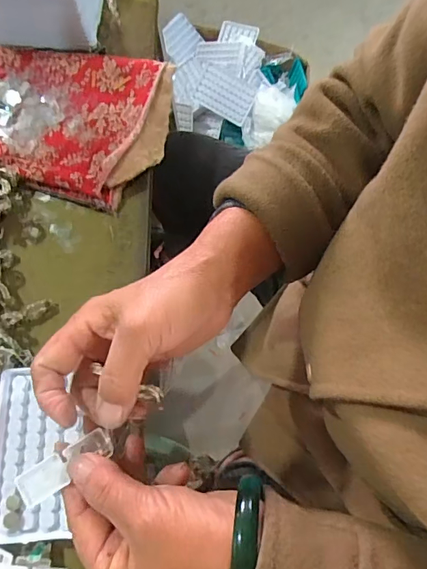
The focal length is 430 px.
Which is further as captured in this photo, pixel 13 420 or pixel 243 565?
pixel 13 420

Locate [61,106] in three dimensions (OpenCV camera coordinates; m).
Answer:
(-0.159, -0.189, 0.445)

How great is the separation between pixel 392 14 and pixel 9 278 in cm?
151.7

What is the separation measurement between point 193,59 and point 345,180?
82.1cm

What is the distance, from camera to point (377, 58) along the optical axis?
26.9cm

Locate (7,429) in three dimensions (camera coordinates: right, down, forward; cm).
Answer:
(-16.9, 11.9, 35.7)

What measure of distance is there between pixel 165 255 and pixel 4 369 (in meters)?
0.506

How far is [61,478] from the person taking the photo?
10.02 inches

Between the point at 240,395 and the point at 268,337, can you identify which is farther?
the point at 240,395

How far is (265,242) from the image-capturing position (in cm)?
28.0

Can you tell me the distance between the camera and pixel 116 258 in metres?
0.405

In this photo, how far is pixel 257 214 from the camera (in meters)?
0.277

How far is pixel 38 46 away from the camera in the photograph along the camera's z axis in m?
0.482

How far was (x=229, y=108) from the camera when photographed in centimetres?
92.4

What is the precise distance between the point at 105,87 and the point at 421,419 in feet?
1.391

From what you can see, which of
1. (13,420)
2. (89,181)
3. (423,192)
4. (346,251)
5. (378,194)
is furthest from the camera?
(89,181)

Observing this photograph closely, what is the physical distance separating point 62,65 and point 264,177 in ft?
1.029

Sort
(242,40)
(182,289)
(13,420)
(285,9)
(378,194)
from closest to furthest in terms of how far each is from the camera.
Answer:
(378,194) → (182,289) → (13,420) → (242,40) → (285,9)

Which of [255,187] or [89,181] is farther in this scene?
[89,181]

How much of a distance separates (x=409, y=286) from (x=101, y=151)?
1.081 feet

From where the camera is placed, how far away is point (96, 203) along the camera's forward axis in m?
0.421

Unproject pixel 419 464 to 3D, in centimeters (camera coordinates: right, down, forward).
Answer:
(9.7, 8.4, 20.0)

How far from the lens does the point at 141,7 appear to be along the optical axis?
487 millimetres
